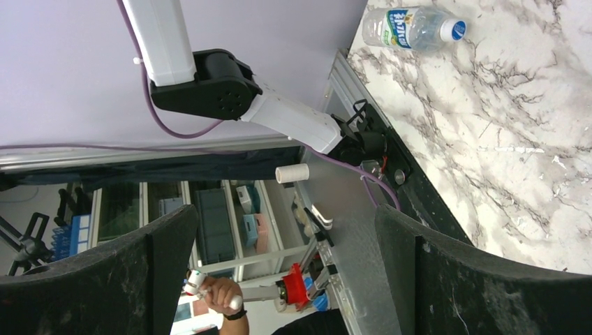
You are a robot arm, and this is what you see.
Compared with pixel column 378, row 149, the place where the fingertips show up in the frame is lower.
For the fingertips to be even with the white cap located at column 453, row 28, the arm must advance 13.0 in.
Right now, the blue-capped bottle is 16.6 in from the gripper tips.
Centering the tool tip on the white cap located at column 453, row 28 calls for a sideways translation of 8.8 in right.
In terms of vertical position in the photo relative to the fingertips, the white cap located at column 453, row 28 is further up.
